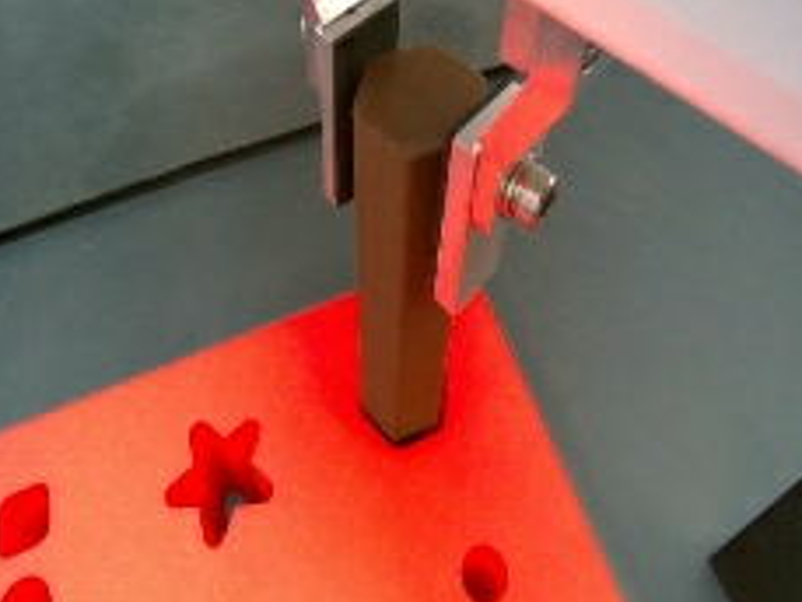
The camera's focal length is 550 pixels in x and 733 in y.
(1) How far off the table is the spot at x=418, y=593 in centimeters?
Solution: 4.9
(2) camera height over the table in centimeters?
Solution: 22.9
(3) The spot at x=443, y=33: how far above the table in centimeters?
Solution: 1.9
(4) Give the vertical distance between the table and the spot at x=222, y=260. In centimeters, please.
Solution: 0.0
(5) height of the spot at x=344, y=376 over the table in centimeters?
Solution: 4.9
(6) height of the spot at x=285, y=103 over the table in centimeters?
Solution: 1.7
